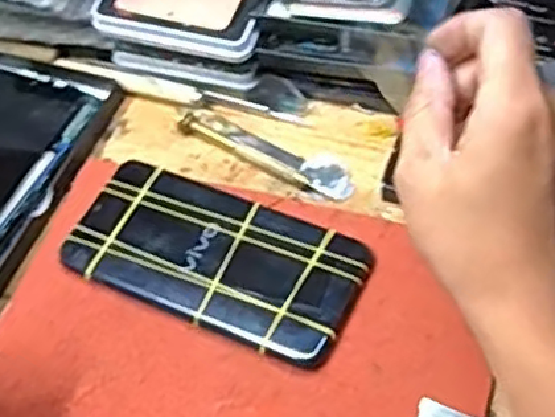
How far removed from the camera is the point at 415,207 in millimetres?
337

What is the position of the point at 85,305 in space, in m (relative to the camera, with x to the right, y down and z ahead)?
(-0.100, 0.051, 0.441)

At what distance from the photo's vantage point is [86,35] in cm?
51.6

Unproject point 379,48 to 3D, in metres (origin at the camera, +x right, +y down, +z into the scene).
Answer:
(0.063, -0.097, 0.492)

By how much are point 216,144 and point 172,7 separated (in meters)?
0.085

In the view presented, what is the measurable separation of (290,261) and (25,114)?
0.287 metres

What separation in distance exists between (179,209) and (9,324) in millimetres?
106

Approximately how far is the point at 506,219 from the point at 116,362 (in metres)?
0.213

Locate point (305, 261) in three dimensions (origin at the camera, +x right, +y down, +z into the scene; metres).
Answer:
(0.016, 0.027, 0.425)

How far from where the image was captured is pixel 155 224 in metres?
0.455

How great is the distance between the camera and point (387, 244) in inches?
17.18

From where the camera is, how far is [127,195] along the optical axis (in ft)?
1.533

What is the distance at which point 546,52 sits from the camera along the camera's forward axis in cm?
48.0

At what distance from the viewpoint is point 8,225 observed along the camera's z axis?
46.8 centimetres

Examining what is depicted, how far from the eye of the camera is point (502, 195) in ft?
1.046

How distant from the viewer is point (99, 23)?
497 millimetres
